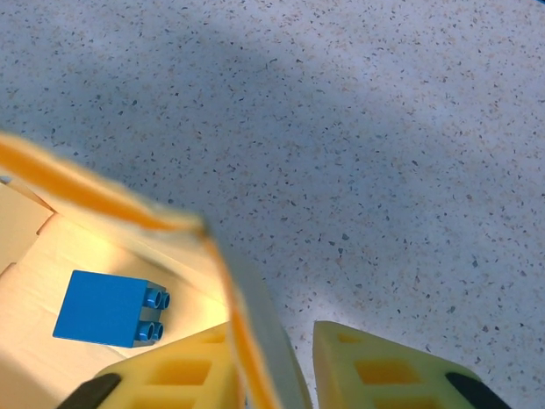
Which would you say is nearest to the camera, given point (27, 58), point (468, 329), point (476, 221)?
point (468, 329)

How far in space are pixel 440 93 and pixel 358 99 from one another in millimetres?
59

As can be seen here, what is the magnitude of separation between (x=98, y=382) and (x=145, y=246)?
0.139 metres

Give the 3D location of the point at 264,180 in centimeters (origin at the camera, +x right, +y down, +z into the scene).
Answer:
(-0.5, -1.5, 22.0)

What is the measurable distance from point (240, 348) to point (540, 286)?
0.668ft

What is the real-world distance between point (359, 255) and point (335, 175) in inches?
2.11

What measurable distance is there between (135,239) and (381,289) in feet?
0.471

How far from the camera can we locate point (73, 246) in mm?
206

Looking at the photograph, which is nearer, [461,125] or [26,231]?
[26,231]

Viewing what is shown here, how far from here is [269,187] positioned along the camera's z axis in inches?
8.60

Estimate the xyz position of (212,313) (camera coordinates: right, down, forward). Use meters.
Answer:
(-0.034, 0.062, 0.192)

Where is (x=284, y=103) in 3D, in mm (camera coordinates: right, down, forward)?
(9, -70, 240)

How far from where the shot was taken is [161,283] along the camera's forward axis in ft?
0.652

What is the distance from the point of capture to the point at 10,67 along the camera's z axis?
25.2 centimetres

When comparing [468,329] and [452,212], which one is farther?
[452,212]

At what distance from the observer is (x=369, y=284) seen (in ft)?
0.649

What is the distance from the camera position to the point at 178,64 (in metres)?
0.251

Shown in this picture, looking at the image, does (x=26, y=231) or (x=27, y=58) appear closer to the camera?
(x=26, y=231)

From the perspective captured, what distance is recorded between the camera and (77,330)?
6.29 inches

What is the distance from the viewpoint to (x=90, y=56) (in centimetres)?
25.5

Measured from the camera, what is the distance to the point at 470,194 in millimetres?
216

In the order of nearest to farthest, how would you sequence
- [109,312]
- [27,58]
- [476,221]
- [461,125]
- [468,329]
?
1. [109,312]
2. [468,329]
3. [476,221]
4. [461,125]
5. [27,58]

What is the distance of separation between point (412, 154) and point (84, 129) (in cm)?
22.1
